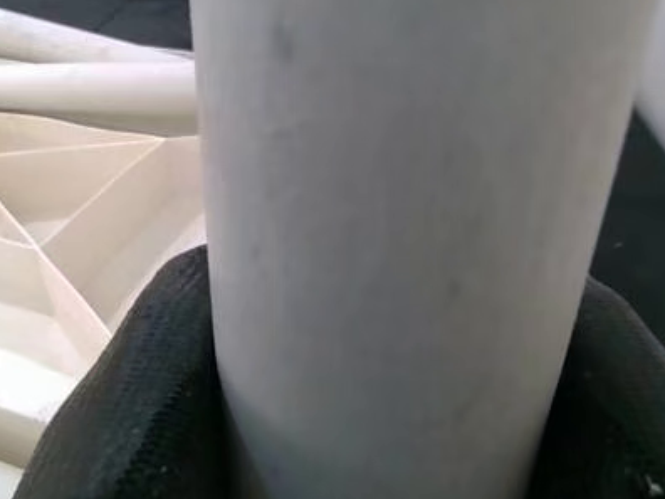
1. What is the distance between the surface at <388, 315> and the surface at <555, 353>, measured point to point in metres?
approximately 0.018 metres
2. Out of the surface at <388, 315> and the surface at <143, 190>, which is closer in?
the surface at <388, 315>
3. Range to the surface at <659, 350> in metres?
approximately 0.071 metres
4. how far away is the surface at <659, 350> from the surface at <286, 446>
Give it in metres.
approximately 0.038 metres
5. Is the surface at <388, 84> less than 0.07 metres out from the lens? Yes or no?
yes
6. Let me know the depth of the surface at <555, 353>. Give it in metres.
approximately 0.063 metres
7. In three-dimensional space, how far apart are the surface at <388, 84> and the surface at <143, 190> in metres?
approximately 0.244 metres
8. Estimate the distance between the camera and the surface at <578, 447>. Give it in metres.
approximately 0.068 metres
